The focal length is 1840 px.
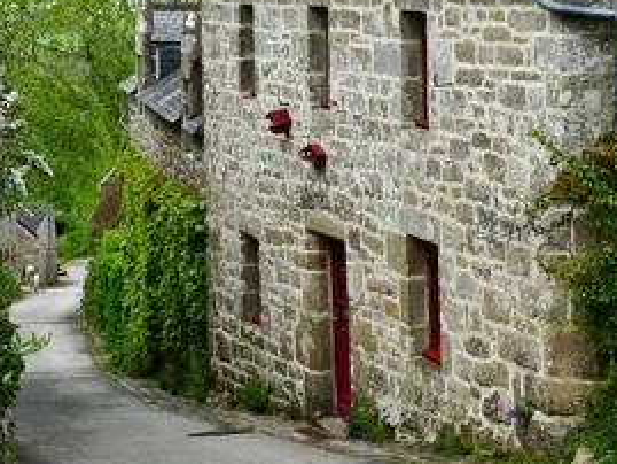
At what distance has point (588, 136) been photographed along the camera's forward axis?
1363 centimetres

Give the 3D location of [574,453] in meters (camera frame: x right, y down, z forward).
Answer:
(1.98, 1.65, 13.71)

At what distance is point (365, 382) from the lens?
1751 centimetres

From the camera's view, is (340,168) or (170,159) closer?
(340,168)

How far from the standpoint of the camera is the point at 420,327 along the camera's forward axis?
1629 centimetres

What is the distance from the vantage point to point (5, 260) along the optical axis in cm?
1170

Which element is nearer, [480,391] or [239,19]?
[480,391]

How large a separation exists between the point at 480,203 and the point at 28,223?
46.4 meters

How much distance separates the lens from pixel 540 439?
1403 centimetres

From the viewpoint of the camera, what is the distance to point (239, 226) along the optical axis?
68.1 feet

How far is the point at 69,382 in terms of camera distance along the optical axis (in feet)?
82.8

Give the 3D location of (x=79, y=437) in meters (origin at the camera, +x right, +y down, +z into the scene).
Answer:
(-2.17, 1.95, 17.45)

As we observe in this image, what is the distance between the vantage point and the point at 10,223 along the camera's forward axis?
177ft

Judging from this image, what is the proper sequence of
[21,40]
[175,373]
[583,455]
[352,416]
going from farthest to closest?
[21,40], [175,373], [352,416], [583,455]

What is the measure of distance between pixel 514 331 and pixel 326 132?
419 cm

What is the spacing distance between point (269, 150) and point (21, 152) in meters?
6.71

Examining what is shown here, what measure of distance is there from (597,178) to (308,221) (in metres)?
5.48

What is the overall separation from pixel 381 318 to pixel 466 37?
333 centimetres

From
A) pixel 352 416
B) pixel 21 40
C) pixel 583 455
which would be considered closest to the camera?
pixel 583 455

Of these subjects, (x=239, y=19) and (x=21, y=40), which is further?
(x=21, y=40)

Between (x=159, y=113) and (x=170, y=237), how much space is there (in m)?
2.08

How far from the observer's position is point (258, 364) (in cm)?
2065

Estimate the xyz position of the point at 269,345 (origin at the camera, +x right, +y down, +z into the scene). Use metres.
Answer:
(-0.43, 1.24, 20.16)
